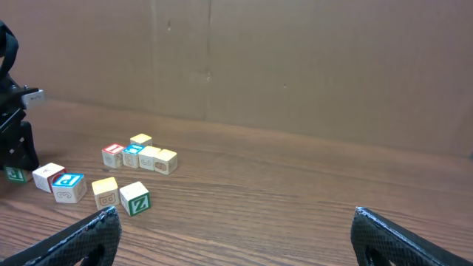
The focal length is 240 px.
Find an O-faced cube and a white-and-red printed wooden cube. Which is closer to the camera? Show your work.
O-faced cube: pixel (69, 187), depth ≈ 32.9 cm
White-and-red printed wooden cube: pixel (112, 155), depth ≈ 41.5 cm
Compare the depths: 32.9 < 41.5
Answer: O-faced cube
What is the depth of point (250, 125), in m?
0.64
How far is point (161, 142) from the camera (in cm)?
52.4
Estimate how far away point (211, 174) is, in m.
0.43
